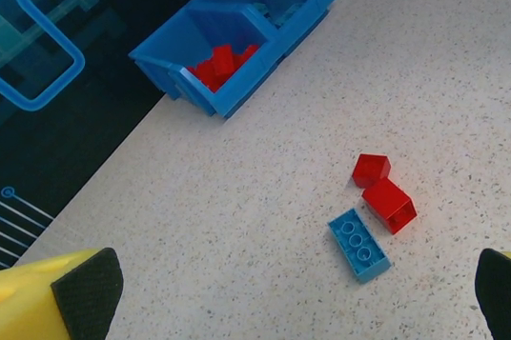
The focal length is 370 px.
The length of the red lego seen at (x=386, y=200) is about 4.9cm.
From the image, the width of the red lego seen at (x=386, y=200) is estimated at 3.4cm.
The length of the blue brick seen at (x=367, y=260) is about 6.7cm.
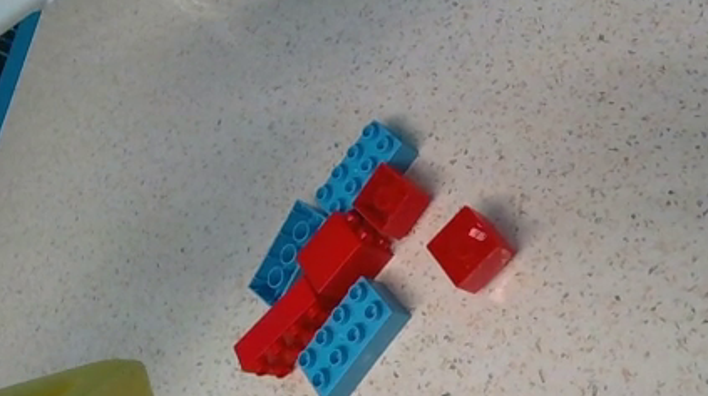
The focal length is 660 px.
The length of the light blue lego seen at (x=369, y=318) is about 6.6cm.
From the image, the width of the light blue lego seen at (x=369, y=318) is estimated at 3.5cm.
